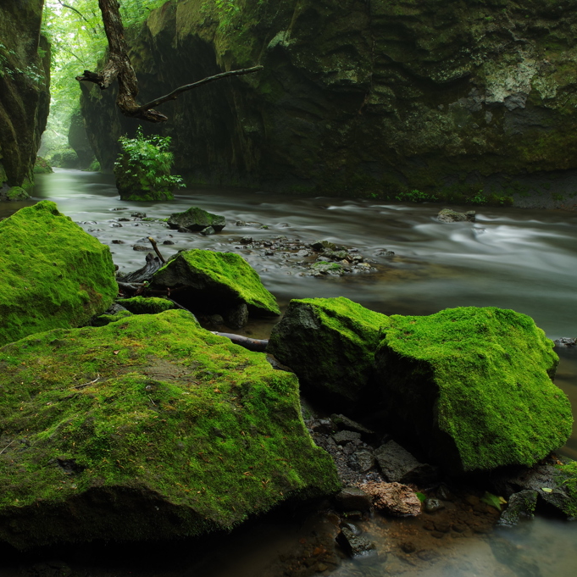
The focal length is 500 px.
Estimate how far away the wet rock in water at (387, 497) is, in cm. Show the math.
Endpoints: (360, 487), (420, 512)
Real span ≈ 35.0 cm
Apparent span = √((420 − 360)² + (512 − 487)²) = 65 px
Depth = focal length × real span ÷ apparent span = 500 × 35.0 ÷ 65 = 269.2 cm
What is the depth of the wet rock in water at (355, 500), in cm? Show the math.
Endpoints: (333, 500), (371, 499)
Real span ≈ 19.5 cm
Apparent span = √((371 − 333)² + (500 − 499)²) = 38 px
Depth = focal length × real span ÷ apparent span = 500 × 19.5 ÷ 38 = 256.6 cm
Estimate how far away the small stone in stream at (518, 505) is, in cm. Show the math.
Endpoints: (529, 489), (511, 526)
Real span ≈ 21.7 cm
Apparent span = √((529 − 511)² + (526 − 489)²) = 41 px
Depth = focal length × real span ÷ apparent span = 500 × 21.7 ÷ 41 = 264.6 cm
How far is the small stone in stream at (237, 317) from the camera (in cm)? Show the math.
Endpoints: (238, 304), (238, 328)
Real span ≈ 26.2 cm
Apparent span = 328 − 304 = 24 px
Depth = focal length × real span ÷ apparent span = 500 × 26.2 ÷ 24 = 545.8 cm
